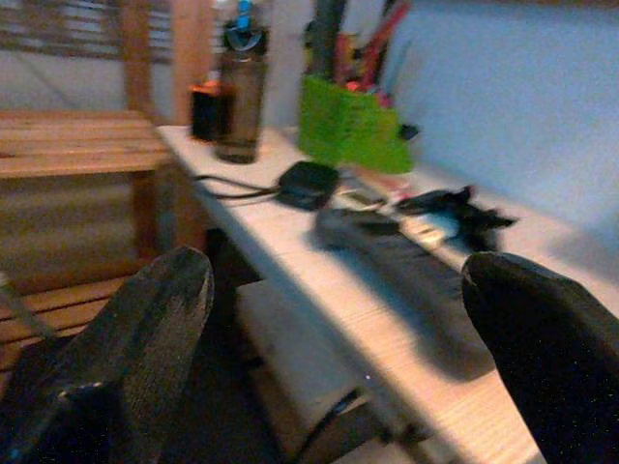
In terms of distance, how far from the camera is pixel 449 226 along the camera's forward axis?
414 mm

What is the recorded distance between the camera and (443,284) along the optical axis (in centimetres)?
29.1

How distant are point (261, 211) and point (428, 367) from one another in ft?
0.794

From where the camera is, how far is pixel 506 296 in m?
0.083

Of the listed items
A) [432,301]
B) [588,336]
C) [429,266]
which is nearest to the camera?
[588,336]

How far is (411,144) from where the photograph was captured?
22.96 inches

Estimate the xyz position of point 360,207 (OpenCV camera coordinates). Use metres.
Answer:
(0.056, -0.024, 0.431)

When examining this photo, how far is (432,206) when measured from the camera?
42.6cm

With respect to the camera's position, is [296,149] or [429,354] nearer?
[429,354]

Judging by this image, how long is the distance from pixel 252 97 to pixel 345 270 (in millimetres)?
283

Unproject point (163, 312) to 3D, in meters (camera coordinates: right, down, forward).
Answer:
(-0.026, 0.015, 0.069)

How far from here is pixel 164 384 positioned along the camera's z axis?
2.78 inches

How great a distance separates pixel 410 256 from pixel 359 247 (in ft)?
0.145

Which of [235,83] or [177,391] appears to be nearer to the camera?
[177,391]

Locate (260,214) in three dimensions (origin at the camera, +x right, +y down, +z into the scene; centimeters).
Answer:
(-5.3, -1.7, 42.3)

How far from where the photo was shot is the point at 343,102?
0.506m

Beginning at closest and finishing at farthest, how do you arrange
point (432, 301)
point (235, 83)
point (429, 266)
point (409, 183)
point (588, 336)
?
point (588, 336)
point (432, 301)
point (429, 266)
point (235, 83)
point (409, 183)

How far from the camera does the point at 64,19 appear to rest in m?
0.863

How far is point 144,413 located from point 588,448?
0.074 m

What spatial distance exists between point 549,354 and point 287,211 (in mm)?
374

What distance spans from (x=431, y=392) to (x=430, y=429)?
24 millimetres

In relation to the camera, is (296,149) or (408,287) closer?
(408,287)

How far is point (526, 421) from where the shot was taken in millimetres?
79
